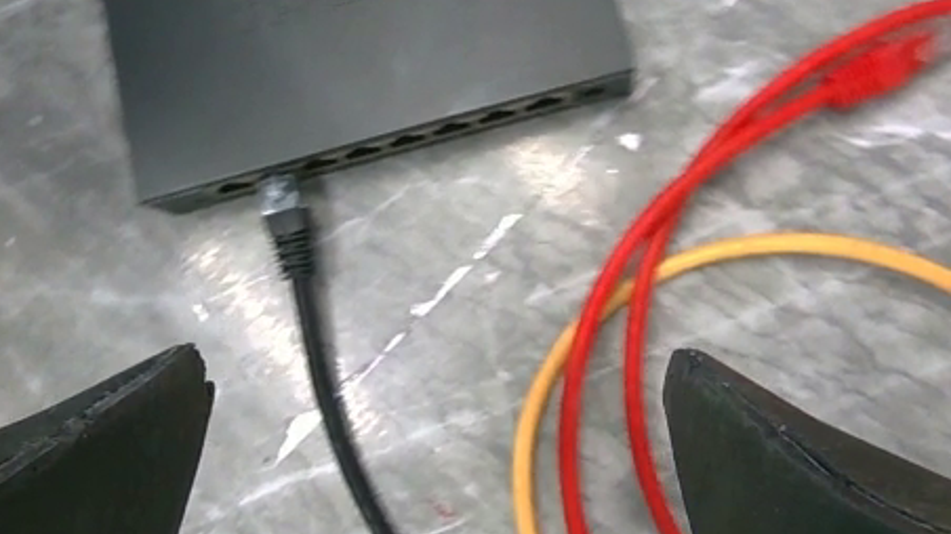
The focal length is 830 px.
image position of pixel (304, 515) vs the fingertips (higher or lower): lower
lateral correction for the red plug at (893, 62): right
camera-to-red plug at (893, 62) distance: 240 millimeters
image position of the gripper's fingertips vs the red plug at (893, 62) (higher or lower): lower
